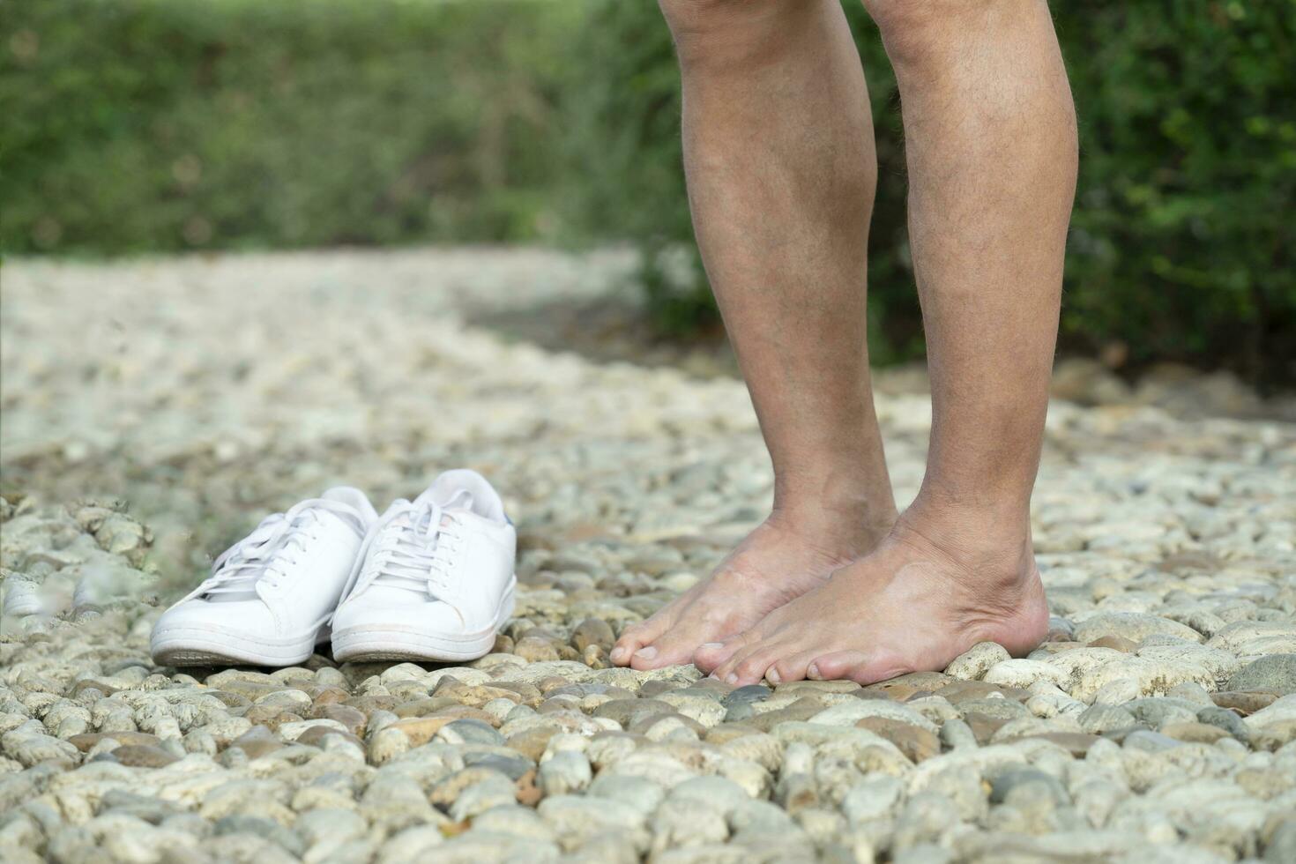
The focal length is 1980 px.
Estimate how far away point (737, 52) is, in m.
1.188
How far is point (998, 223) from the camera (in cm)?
107.1
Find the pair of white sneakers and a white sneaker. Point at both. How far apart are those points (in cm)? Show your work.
Pair of white sneakers: at (354, 583), depth ~ 123.8 cm
White sneaker: at (270, 587), depth ~ 120.0 cm
Difference across the image ~ 4.5 cm
Depth difference = 123.8 - 120.0 = 3.8 cm
Distance = sqrt(difference across the image**2 + depth difference**2) = sqrt(4.5**2 + 3.8**2) = 5.9 cm
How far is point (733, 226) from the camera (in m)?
1.222
